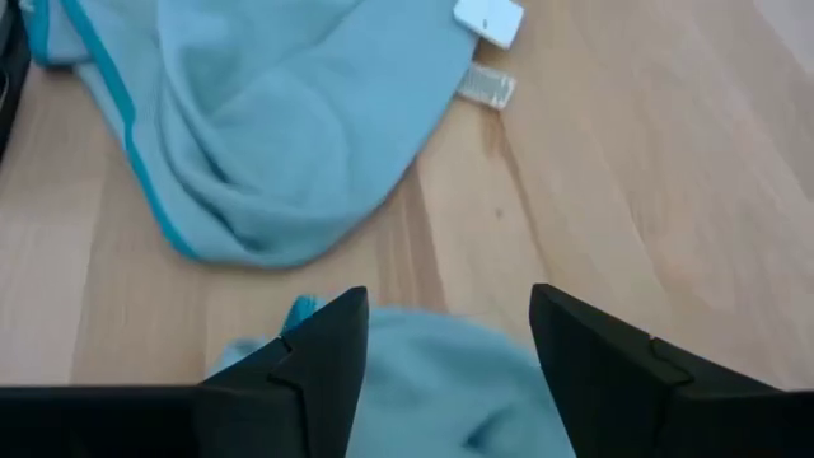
The small bunched light blue towel seen at (420, 382) is the target. How far do I shift sideways and vertically to align? (Unit: inches) It needs 0.3 inches to the left and 1.6 inches down.
how far should the hand go to the side and up or down to be in front of the large light blue towel seen at (280, 115)
(Unit: inches) It needs 2.7 inches to the left and 1.6 inches up.
How far forward must the end effector still travel before its fingertips draw level with the large light blue towel seen at (280, 115)? (Unit: inches) Roughly 3.6 inches ahead of the tips.
From the fingertips, how far forward (along the gripper axis) is the small bunched light blue towel seen at (420, 382)? (Unit: inches) Still 0.6 inches.
